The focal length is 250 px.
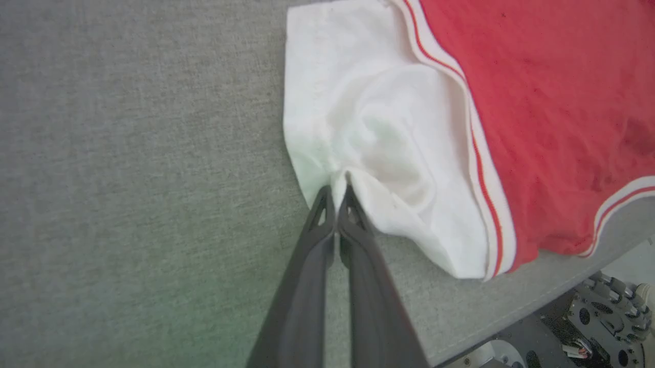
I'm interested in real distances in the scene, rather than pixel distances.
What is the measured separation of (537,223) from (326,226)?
0.387 feet

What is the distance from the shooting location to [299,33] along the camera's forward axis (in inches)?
4.42

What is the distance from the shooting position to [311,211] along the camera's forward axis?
8.8 centimetres

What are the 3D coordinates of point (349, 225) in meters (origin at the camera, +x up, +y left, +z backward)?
(-0.016, -0.007, -0.080)

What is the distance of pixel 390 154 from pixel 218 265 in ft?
0.273

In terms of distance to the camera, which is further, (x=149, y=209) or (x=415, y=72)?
(x=415, y=72)

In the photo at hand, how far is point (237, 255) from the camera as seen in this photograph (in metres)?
0.099

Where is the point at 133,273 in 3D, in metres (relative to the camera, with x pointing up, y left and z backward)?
(-0.036, 0.071, -0.089)

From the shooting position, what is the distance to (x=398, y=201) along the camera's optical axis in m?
0.102

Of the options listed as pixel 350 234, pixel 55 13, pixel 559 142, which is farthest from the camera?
pixel 559 142

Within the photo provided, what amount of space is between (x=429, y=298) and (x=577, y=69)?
19.7cm

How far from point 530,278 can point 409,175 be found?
0.105 metres

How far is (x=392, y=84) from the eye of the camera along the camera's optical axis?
0.379 ft

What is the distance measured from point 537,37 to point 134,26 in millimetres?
236

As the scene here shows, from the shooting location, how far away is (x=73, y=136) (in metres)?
0.091

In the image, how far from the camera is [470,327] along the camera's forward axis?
0.124 m

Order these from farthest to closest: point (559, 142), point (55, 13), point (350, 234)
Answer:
point (559, 142) → point (55, 13) → point (350, 234)

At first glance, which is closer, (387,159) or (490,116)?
(387,159)

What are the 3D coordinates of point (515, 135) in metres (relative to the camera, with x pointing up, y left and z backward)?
(0.023, -0.106, -0.137)

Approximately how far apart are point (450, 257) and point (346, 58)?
0.345ft

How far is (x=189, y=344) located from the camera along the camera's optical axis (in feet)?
0.296

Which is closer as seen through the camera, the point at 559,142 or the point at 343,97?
the point at 343,97

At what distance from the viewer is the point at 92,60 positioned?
3.81 inches
